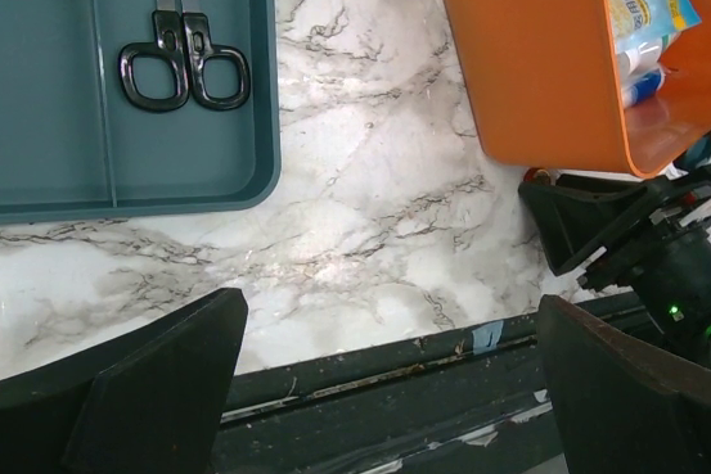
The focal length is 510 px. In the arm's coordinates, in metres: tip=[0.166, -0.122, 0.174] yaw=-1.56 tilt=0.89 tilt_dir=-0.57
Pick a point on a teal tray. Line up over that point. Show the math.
Teal tray: pixel (79, 153)
Spot straight below the gripper: (232, 238)
Error right in the image ≈ -0.069 m
Error up in the image ≈ 0.048 m
Image right, in the arm's axes = (cos(yaw), sin(yaw)) = (cos(-1.56), sin(-1.56)) = (0.011, -1.000)
Image up, in the arm's axes = (-sin(yaw), cos(yaw)) = (1.000, 0.011)
Move = error right × image right + error up × image up = -0.069 × (0.011, -1.000) + 0.048 × (1.000, 0.011) = (0.047, 0.070) m
Target = tip + move = (0.166, -0.122) + (0.047, 0.070) = (0.213, -0.052) m
Distance to move = √(0.047² + 0.070²) = 0.084 m
Lined up to begin with (within 0.02 m)? 0.084 ≥ 0.02, so no
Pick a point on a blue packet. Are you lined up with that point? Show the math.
Blue packet: pixel (648, 3)
Spot straight below the gripper: (232, 238)
Error right in the image ≈ 0.293 m
Error up in the image ≈ 0.157 m
Image right, in the arm's axes = (cos(yaw), sin(yaw)) = (cos(-1.56), sin(-1.56)) = (0.011, -1.000)
Image up, in the arm's axes = (-sin(yaw), cos(yaw)) = (1.000, 0.011)
Move = error right × image right + error up × image up = 0.293 × (0.011, -1.000) + 0.157 × (1.000, 0.011) = (0.160, -0.291) m
Target = tip + move = (0.166, -0.122) + (0.160, -0.291) = (0.326, -0.413) m
Distance to move = √(0.160² + (-0.291)²) = 0.332 m
Lined up (within 0.02 m)? 0.332 ≥ 0.02, so no
